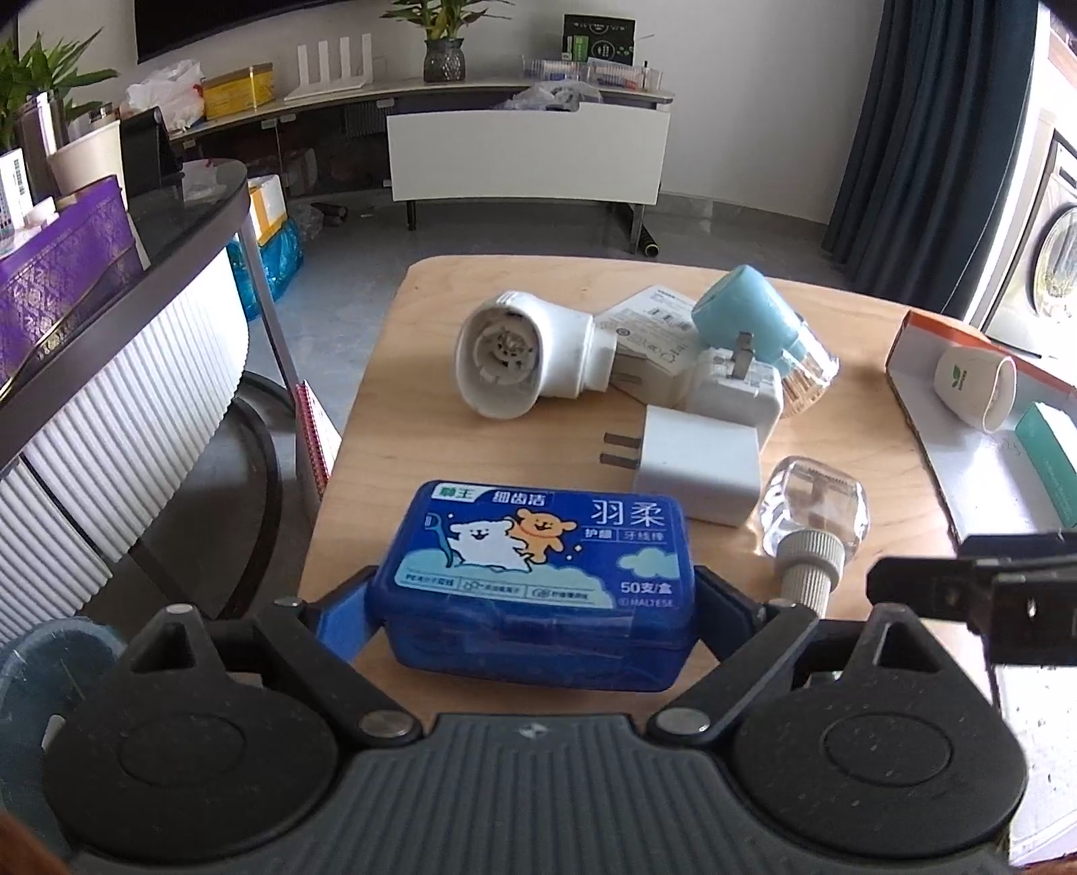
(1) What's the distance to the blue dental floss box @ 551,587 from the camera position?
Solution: 11.9 centimeters or so.
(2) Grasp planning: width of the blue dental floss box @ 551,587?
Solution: The blue dental floss box @ 551,587: about 5.4 centimeters.
